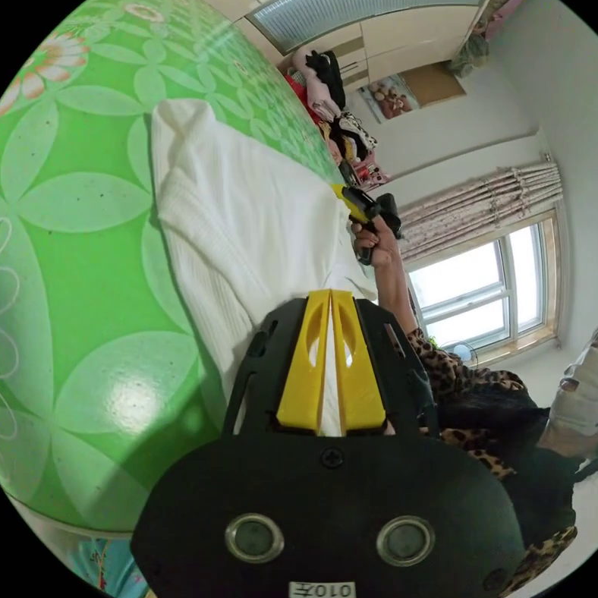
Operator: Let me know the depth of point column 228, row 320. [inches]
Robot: Close to 4.4 in.
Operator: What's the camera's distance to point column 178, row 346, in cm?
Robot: Roughly 8.9 cm from the viewpoint.
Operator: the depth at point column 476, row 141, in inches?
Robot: It's roughly 50.2 in from the lens.
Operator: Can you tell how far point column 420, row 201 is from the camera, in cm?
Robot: Close to 171.2 cm.
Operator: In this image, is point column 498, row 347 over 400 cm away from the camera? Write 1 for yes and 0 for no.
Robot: 0
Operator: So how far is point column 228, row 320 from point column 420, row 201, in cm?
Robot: Close to 221.2 cm.
